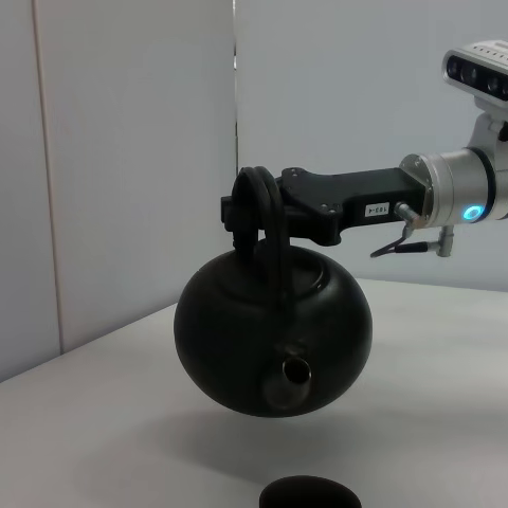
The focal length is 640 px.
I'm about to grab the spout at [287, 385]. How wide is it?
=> ~32mm
